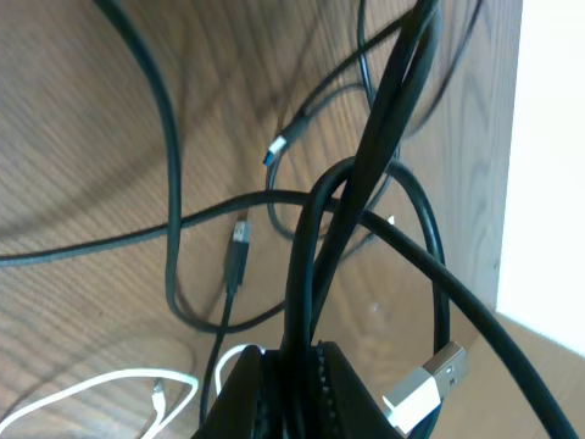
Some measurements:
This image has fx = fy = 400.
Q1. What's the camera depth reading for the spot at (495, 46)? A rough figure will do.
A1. 410 millimeters

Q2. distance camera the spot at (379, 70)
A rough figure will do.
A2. 293 millimeters

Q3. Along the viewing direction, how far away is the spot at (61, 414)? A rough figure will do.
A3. 220 millimeters

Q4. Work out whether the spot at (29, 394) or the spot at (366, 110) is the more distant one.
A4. the spot at (366, 110)

